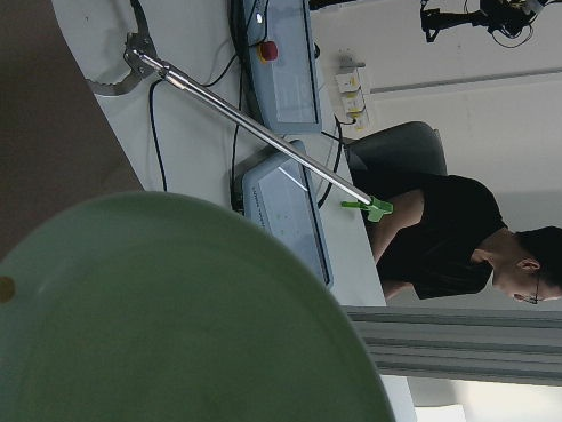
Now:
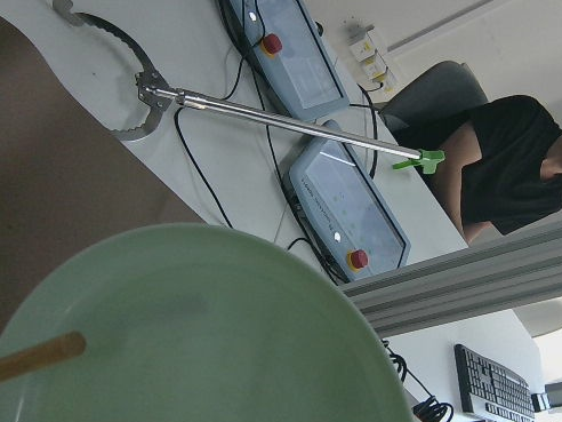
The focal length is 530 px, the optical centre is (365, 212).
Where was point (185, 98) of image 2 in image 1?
[168, 73]
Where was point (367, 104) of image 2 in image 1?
[337, 136]
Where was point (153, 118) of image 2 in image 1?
[130, 81]
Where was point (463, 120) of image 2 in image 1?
[416, 185]
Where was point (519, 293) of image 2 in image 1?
[424, 364]
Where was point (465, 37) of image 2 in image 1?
[444, 106]
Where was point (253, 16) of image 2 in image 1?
[259, 18]
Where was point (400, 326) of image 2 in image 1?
hidden
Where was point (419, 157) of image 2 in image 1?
[369, 203]
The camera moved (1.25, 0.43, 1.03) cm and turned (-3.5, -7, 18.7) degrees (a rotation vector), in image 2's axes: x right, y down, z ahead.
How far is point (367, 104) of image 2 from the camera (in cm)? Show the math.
Same point in image 1: (337, 136)
Lens distortion: small
Corrected for the turn = (337, 136) rotated by (3.5, 7, -18.7) degrees = (372, 106)
Parallax in x = 372 − 367 = 5 px, too small to triangulate
Depth ≈ 115.8 cm
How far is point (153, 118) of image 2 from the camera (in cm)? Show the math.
Same point in image 1: (130, 81)
Lens distortion: small
Corrected for the turn = (130, 81) rotated by (3.5, 7, -18.7) degrees = (168, 124)
Parallax in x = 168 − 153 = 15 px
Pixels from centre = 168 − 365 = -197 px
Depth = (focal length × move right − pixels from centre × move ahead) ÷ parallax = (530 × 1.25 − (-197) × 1.03) ÷ 15 = (662.5 − (-202.91)) ÷ 15 = 865.41 ÷ 15 = 57.7 cm
